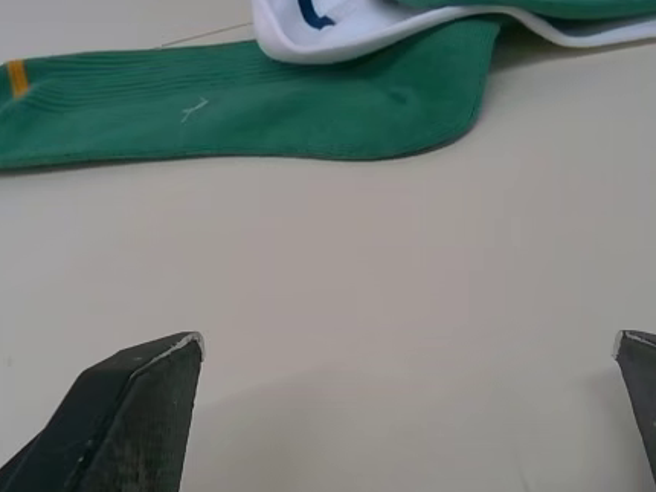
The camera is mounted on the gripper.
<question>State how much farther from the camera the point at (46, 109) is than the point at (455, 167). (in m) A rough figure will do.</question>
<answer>Approximately 0.07 m.</answer>
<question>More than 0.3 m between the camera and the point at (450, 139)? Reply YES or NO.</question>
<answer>NO.</answer>
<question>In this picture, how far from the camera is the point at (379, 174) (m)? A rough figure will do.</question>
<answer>Approximately 0.18 m.</answer>
